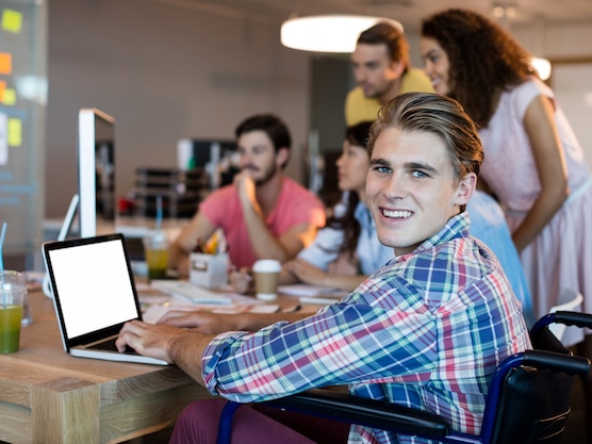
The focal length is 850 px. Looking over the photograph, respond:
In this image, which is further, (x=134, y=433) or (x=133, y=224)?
(x=133, y=224)

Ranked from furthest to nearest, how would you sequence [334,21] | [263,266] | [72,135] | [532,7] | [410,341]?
[532,7]
[72,135]
[334,21]
[263,266]
[410,341]

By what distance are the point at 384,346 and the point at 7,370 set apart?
73cm

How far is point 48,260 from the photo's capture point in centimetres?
165

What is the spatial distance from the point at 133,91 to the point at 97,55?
476mm

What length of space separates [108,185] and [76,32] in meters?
2.30

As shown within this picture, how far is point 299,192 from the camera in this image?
3582mm

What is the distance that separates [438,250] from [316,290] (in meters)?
1.34

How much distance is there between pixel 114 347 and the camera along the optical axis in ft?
5.67

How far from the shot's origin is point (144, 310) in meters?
2.19

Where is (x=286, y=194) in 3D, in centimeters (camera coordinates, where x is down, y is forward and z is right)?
(-12, 359, -4)

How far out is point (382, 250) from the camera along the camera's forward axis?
274cm

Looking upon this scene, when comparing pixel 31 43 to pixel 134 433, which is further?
pixel 31 43

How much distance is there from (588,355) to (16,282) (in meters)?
1.80

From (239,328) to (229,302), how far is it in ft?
1.77

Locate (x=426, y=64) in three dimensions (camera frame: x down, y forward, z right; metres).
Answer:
(-0.52, 2.83, 0.43)

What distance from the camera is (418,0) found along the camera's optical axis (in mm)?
7768

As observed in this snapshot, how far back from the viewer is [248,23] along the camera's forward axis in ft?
28.7

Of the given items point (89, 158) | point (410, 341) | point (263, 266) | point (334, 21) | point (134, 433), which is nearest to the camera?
point (410, 341)

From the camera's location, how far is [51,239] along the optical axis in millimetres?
5079

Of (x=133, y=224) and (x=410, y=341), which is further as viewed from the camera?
(x=133, y=224)

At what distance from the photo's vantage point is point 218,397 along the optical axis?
1.64m

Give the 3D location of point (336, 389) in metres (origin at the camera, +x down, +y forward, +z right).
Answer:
(0.39, 2.00, 0.10)
